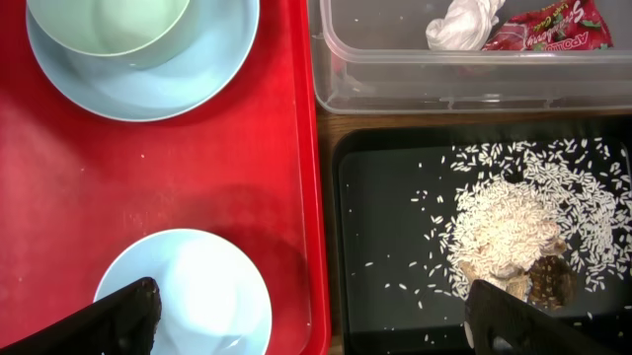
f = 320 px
The black tray at (396, 227) from the white tissue at (464, 24), distance? (Unit: cm) Tell me briefly. Answer: 16.6 cm
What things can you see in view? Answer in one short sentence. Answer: I see a red tray with pale dishes, a clear tub holding a white tissue and a red wrapper, and a black tray with scattered white grains and a brown lump.
how far behind the surface at (387, 80), depth-wise, is the surface at (591, 229)? (Unit: cm) Tell me briefly. Answer: Around 5.1 cm, I think.
How far off is the white tissue at (464, 24) from whoever took this picture? (Unit: cm) Tell me briefly. Answer: Approximately 24.2 cm.
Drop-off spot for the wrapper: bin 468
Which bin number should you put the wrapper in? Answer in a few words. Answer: Bin 468
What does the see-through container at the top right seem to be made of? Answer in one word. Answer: Plastic
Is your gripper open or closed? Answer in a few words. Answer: It is open.
